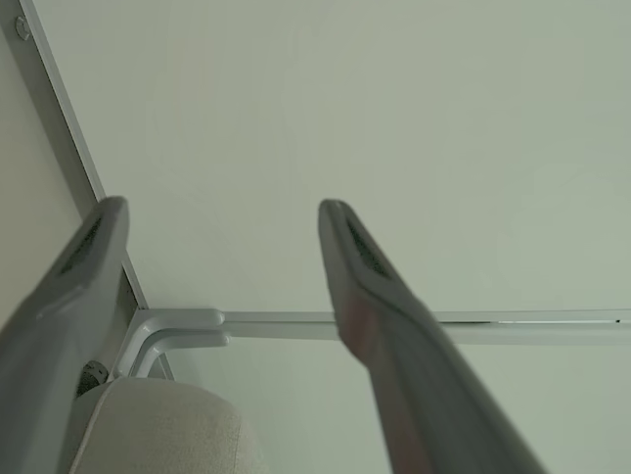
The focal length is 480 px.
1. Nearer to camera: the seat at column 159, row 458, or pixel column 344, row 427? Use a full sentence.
Of the two, the seat at column 159, row 458 and pixel column 344, row 427, the one nearest the camera is the seat at column 159, row 458.
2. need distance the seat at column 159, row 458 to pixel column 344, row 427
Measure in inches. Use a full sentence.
The seat at column 159, row 458 and pixel column 344, row 427 sit about 24.5 inches from each other.
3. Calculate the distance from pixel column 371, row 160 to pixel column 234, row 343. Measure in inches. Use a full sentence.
Measured in 3D, the distance from pixel column 371, row 160 to pixel column 234, row 343 is 19.9 inches.
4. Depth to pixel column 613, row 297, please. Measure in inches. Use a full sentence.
As far as I can tell, pixel column 613, row 297 is 35.2 inches from the camera.
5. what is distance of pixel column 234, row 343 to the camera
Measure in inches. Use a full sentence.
The distance between the lens and pixel column 234, row 343 is 39.9 inches.
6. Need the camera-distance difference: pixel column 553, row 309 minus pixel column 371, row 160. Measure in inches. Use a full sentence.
Depth-wise, pixel column 553, row 309 exceeds pixel column 371, row 160 by 7.5 inches.
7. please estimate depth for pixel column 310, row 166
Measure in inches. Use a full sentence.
The picture puts pixel column 310, row 166 at a depth of 29.0 inches.
